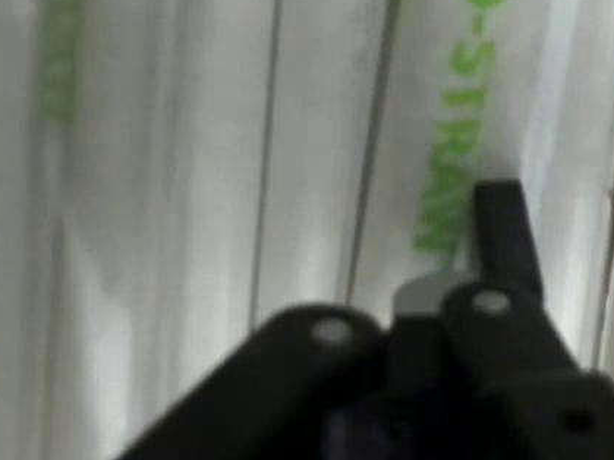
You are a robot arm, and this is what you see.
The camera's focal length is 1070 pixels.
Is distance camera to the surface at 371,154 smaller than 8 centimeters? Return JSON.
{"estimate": false}

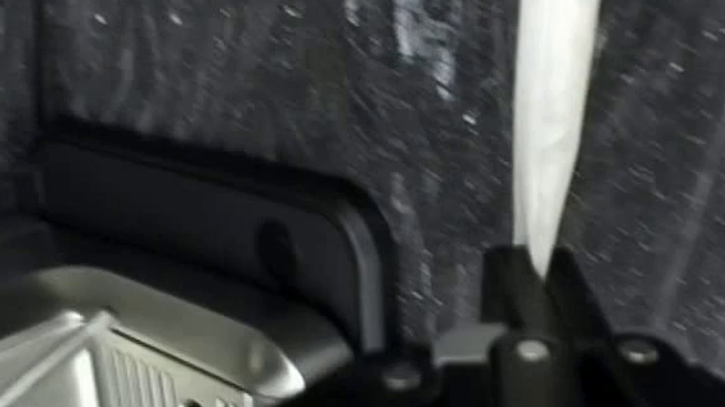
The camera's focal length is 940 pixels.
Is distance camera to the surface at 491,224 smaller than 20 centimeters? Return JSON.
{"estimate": false}

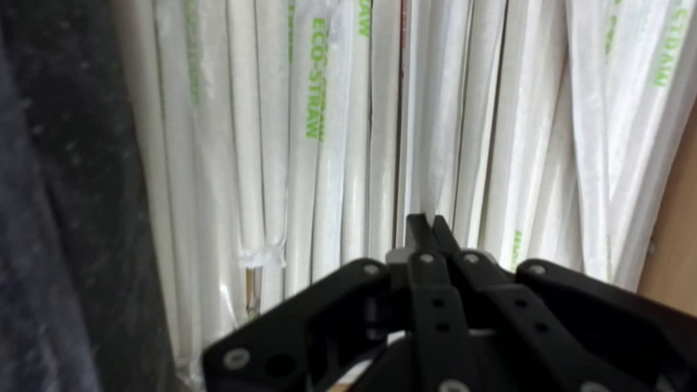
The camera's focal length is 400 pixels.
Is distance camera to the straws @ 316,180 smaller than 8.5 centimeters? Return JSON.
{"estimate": false}

